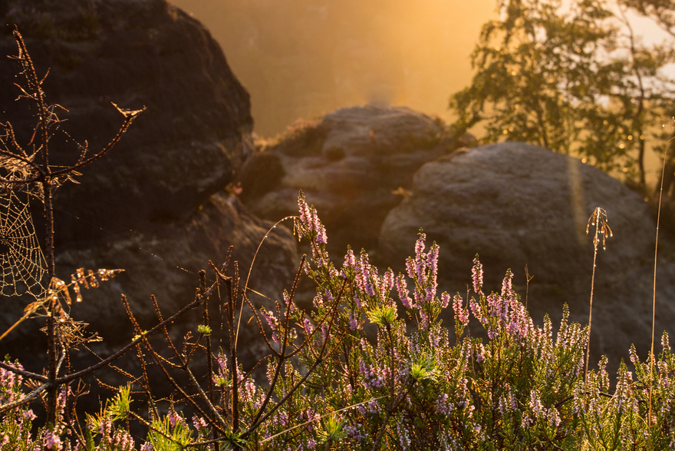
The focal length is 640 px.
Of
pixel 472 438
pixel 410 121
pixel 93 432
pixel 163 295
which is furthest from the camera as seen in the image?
pixel 410 121

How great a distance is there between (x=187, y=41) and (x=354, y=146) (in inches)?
337

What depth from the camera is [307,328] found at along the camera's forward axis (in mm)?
2966

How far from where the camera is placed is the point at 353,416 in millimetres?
3278

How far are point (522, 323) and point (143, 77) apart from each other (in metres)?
9.62

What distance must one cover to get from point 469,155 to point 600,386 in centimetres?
1352

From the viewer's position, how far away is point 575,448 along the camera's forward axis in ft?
10.6

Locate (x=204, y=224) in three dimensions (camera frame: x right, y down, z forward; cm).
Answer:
(-248, -4, 1197)

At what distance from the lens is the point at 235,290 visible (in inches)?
105

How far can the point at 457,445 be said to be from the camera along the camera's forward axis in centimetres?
330

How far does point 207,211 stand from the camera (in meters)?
12.3

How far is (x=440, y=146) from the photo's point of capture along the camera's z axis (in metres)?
20.8

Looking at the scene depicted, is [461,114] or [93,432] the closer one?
[93,432]

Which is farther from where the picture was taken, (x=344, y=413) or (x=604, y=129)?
(x=604, y=129)

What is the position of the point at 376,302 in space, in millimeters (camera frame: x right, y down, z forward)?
(213, 412, 3586)

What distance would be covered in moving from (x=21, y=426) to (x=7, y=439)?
0.07m

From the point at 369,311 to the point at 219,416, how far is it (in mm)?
940

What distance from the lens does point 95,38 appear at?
11210 millimetres

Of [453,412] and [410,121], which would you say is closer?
[453,412]

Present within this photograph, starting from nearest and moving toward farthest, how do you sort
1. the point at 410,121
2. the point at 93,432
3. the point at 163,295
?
the point at 93,432 → the point at 163,295 → the point at 410,121

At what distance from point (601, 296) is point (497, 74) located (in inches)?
413

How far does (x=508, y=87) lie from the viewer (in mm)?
23330

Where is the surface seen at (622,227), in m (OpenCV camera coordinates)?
(7.32, 0.00, 16.58)
